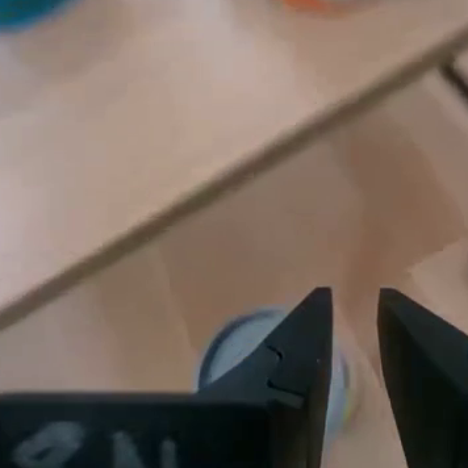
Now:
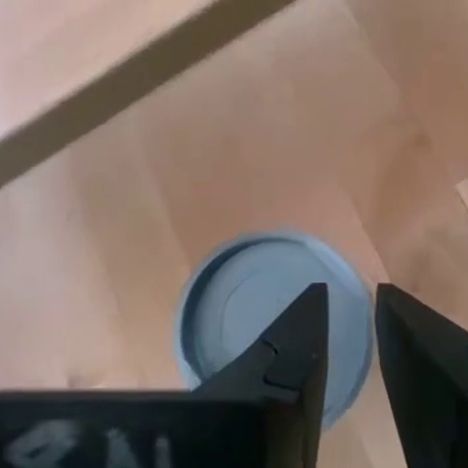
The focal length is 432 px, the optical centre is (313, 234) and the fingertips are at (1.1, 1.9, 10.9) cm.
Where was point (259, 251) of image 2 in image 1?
[253, 324]
